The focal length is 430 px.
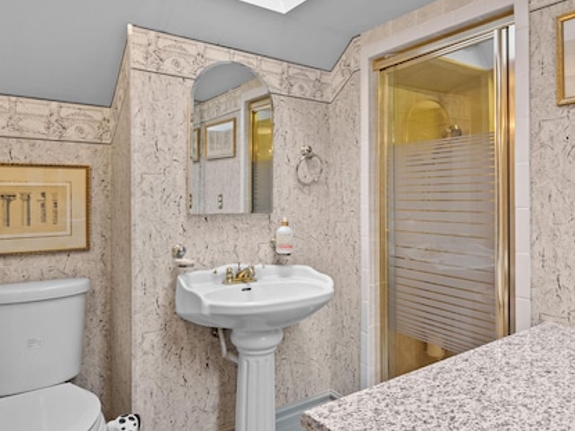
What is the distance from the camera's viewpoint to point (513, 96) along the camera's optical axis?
1.56 metres

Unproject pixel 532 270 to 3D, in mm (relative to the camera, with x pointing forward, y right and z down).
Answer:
(1502, 895, 201)

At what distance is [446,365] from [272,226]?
1364mm

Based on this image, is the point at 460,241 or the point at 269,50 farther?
the point at 269,50

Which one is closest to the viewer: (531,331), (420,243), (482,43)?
(531,331)

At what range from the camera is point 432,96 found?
1.93 metres

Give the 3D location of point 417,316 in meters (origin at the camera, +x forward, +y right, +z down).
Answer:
(2.05, 0.63, 0.49)

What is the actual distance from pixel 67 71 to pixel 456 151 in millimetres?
1826

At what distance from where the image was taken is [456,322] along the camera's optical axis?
1.85m

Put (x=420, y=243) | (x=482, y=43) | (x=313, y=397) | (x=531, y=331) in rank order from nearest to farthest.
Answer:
(x=531, y=331), (x=482, y=43), (x=420, y=243), (x=313, y=397)

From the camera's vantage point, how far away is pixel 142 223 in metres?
1.95

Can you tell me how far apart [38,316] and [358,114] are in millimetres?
1770

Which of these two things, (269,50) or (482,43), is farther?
(269,50)

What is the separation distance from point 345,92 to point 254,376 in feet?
4.94

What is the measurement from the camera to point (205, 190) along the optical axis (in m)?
2.10

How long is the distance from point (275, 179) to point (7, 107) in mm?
1292

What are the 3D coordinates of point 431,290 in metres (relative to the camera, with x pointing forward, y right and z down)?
(1.98, 0.68, 0.35)

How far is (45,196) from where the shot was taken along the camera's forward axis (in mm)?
2236

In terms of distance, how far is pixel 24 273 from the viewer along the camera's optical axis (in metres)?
2.21

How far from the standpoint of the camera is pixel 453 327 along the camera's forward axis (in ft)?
6.13

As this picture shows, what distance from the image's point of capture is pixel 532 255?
1502mm

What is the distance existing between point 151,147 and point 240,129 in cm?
45

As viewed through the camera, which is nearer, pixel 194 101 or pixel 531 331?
pixel 531 331
